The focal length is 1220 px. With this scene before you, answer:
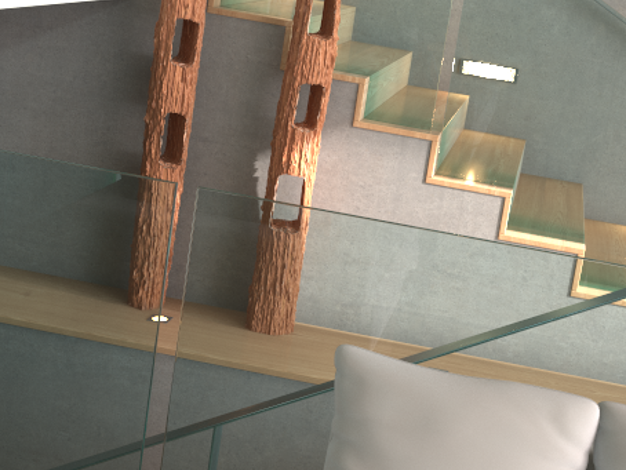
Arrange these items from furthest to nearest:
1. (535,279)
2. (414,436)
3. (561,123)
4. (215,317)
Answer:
(561,123) → (215,317) → (535,279) → (414,436)

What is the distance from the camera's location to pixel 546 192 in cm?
481

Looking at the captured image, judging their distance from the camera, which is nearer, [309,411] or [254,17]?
[309,411]

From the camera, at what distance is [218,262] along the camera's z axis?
9.47 ft

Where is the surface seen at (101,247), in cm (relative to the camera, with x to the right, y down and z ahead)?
(-49, 3, 294)

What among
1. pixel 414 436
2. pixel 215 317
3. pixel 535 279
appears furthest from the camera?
pixel 215 317

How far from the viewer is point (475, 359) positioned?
2811 mm

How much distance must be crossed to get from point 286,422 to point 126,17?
247 centimetres

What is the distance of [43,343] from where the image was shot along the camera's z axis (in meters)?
3.03

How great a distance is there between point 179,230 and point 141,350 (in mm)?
2124

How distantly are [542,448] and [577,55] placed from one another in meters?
2.83

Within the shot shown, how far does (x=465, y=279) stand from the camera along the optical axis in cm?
277

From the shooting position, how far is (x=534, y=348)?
2774mm

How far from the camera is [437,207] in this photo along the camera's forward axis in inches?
190

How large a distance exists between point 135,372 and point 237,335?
270 mm

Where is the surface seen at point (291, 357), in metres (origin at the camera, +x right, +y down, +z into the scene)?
(-0.05, 0.29, 2.90)

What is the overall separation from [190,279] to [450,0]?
88.0 inches

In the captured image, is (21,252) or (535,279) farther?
(21,252)

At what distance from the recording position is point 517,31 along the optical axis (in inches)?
185

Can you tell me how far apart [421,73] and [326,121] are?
0.42 m

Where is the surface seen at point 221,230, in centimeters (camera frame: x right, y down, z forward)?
(-21, -1, 287)

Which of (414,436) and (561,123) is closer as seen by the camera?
(414,436)

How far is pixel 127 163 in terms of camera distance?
16.6 ft
